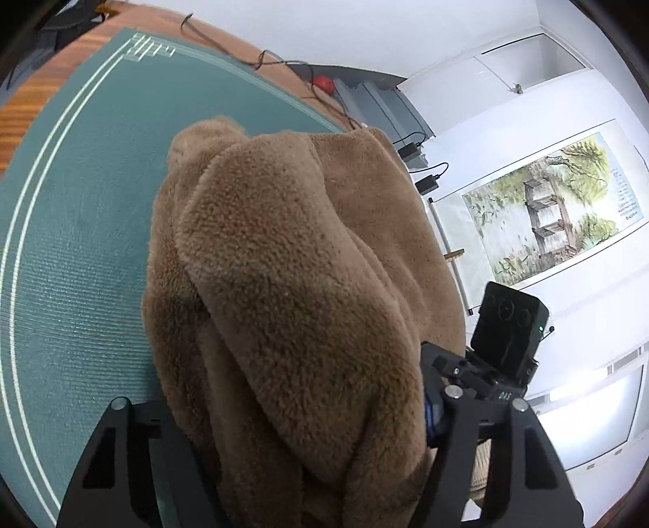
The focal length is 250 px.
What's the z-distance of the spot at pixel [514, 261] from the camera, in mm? 1128 millimeters
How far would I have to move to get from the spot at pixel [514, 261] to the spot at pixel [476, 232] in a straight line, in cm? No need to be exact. 30 centimeters
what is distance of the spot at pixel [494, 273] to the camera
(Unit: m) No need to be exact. 1.21 meters
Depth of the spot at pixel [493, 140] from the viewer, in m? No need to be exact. 1.17 meters
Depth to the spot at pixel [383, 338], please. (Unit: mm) 58 millimeters
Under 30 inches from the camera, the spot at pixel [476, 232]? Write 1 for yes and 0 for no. 0
